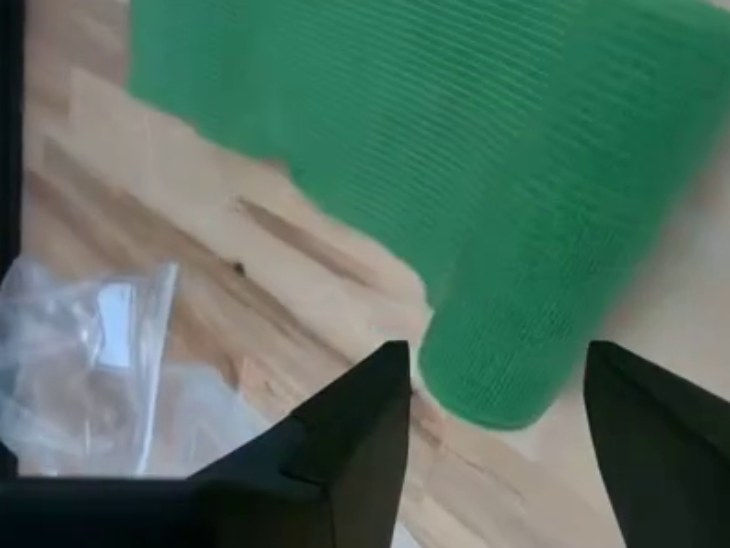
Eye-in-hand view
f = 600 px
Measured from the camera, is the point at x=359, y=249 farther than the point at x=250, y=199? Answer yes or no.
no
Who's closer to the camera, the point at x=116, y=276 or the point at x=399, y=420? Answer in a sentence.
Depth-wise, of the point at x=116, y=276 and the point at x=399, y=420, the nearer is the point at x=399, y=420.
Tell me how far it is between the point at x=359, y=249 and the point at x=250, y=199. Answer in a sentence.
The actual distance between the point at x=359, y=249 and the point at x=250, y=199 is close to 0.071 m.
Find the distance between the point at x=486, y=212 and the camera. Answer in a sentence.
From the viewpoint of this photo, the point at x=486, y=212 is 0.172 m away.
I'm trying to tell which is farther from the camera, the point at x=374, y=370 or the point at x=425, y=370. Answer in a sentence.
Ranking the point at x=374, y=370 and the point at x=425, y=370 by depth, the farther comes out as the point at x=425, y=370.
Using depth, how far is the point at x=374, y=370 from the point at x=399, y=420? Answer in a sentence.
The vector from the point at x=374, y=370 to the point at x=399, y=420 has a length of 0.010 m.
